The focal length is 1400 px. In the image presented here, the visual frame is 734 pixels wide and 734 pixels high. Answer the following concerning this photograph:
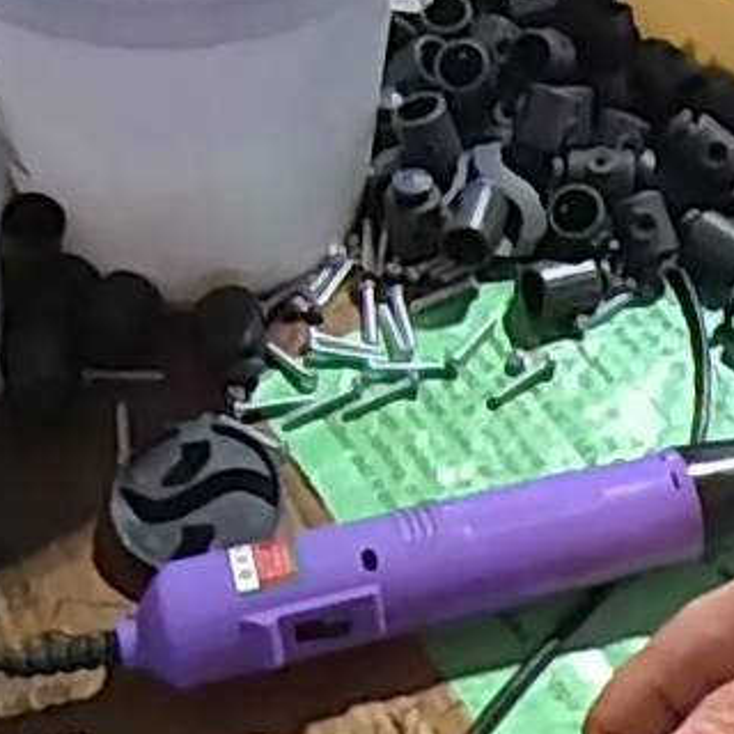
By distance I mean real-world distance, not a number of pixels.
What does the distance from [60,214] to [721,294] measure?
0.864 feet

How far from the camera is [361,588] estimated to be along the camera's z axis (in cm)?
44.0

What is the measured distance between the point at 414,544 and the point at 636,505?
7.6 centimetres

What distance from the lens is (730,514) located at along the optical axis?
1.543ft

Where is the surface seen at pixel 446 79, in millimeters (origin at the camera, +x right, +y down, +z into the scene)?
(33, -121, 584)

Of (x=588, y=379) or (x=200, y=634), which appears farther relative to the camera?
(x=588, y=379)

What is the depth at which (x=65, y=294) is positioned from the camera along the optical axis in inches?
20.63

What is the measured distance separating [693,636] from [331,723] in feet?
0.460

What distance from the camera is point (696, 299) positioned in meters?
0.573

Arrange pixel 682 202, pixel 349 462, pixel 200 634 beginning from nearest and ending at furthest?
pixel 200 634 < pixel 349 462 < pixel 682 202

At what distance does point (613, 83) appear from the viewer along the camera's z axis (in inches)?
23.94

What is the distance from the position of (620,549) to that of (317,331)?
0.160 meters

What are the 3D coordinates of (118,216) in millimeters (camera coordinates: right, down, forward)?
(-91, -55, 522)

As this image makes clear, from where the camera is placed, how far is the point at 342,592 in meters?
0.439

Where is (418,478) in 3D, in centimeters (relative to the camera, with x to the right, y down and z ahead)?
(1.9, 4.0, 51.0)

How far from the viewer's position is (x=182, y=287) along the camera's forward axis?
0.549m

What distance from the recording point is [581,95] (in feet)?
1.941

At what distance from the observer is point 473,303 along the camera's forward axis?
0.567m

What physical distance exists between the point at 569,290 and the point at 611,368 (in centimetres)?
3.6

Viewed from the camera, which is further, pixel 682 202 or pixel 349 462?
pixel 682 202

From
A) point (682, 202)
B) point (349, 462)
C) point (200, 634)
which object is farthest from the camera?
point (682, 202)

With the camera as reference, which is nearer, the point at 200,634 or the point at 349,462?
the point at 200,634

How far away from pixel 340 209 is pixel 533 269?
0.084 meters
